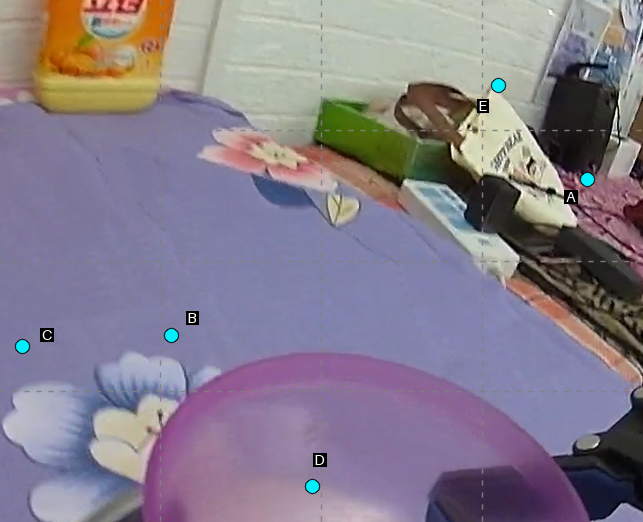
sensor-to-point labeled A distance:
131.5 centimeters
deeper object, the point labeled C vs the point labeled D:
The point labeled C
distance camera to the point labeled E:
123.7 centimeters
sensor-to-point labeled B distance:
33.5 centimeters
